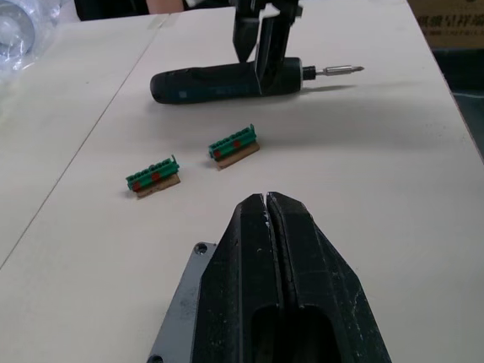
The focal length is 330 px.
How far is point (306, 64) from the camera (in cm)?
39.1
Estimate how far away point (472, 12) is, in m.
1.034
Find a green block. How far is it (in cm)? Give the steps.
Location: (228, 146)
Edges: (210, 155), (255, 132)
Apparent span = √((255 - 210)² + (155 - 132)²) = 51 px
Actual span ≈ 4.8 cm
Distance = focal length · actual span / apparent span = 330 · 4.8 / 51 = 31.1 cm
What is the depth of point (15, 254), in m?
0.261
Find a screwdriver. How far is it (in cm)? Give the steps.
Location: (197, 84)
Edges: (151, 90), (362, 67)
Apparent span = √((362 - 151)² + (90 - 67)²) = 212 px
Actual span ≈ 23.5 cm
Distance = focal length · actual span / apparent span = 330 · 23.5 / 212 = 36.6 cm
